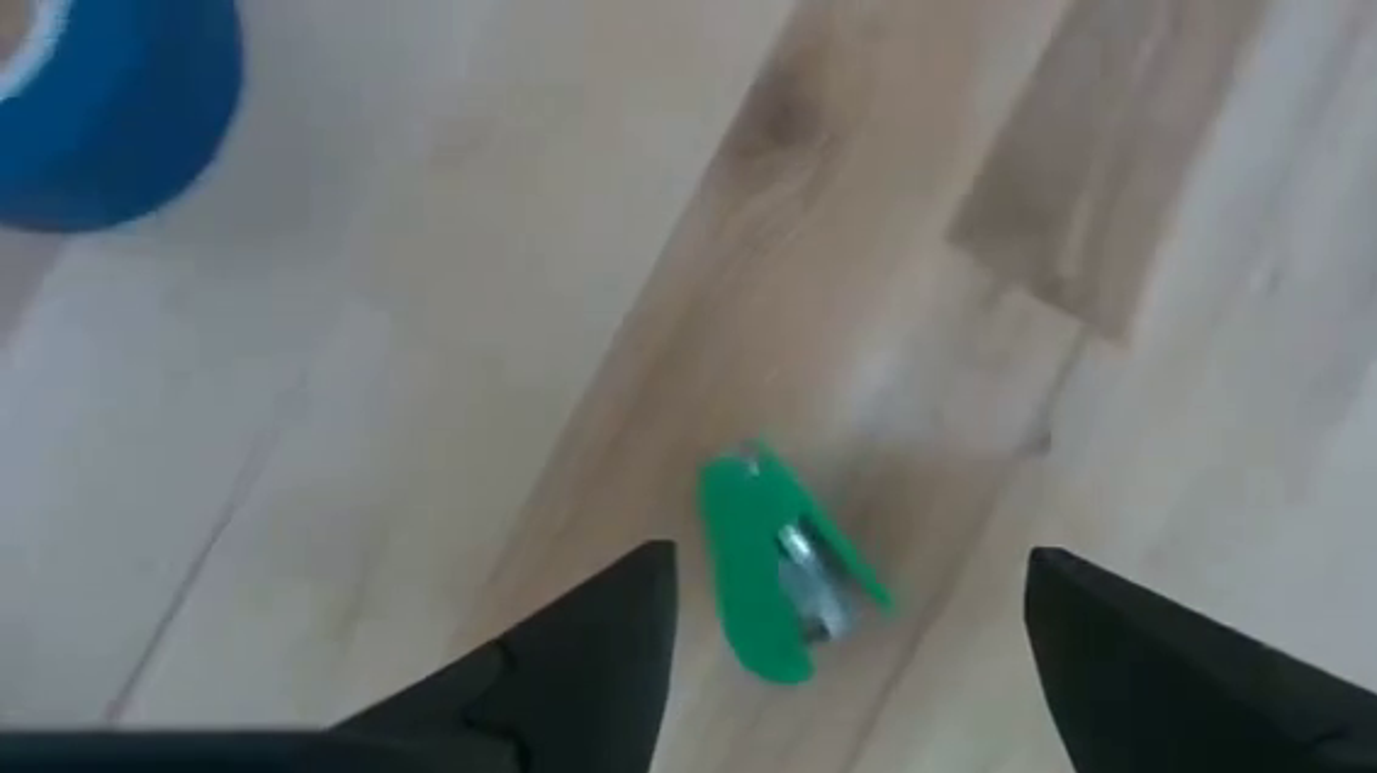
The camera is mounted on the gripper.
Can the hand, opened 0.04 metres, get around the green staple remover?
A. No B. Yes
Answer:
B. Yes
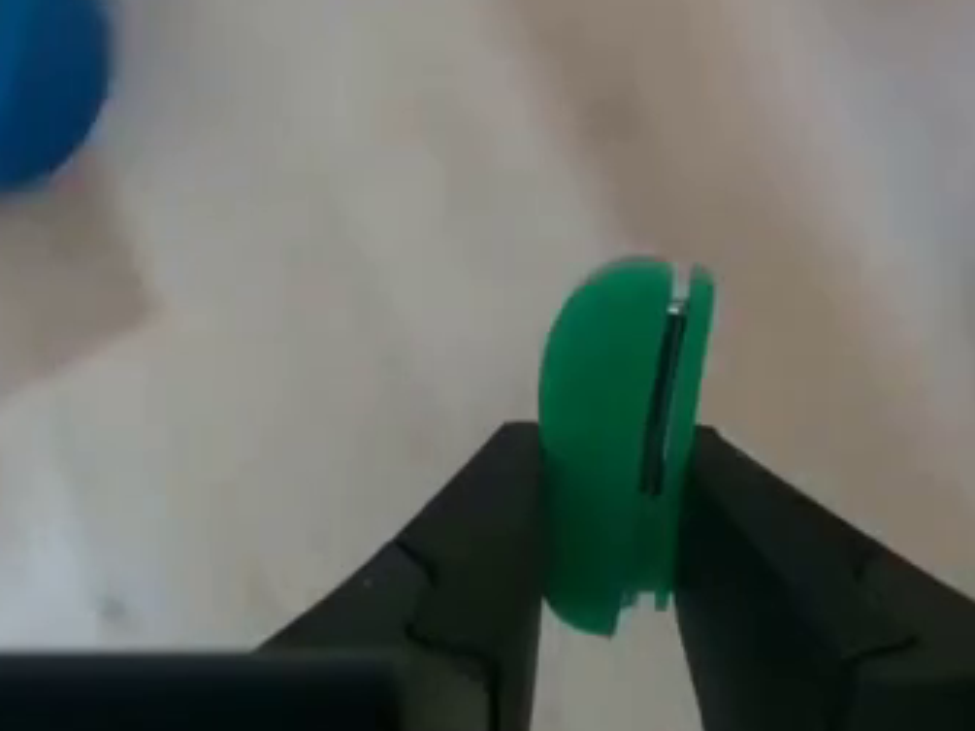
Can the hand, opened 0.03 metres, get around the green stapler remover?
A. Yes B. No
Answer:
A. Yes
